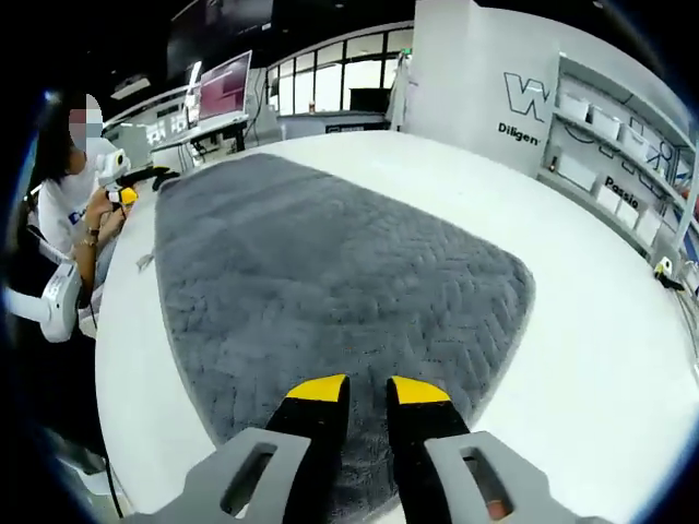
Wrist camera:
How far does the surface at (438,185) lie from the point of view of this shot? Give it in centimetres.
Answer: 41.1 cm.
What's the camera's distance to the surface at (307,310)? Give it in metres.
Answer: 0.165 m.
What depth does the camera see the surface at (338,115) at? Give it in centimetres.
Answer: 194.4 cm.
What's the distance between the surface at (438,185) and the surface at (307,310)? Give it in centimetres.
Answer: 36.9 cm.
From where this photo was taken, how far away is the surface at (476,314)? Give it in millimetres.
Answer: 171 mm.
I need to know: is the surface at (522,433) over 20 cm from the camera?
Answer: Nope.
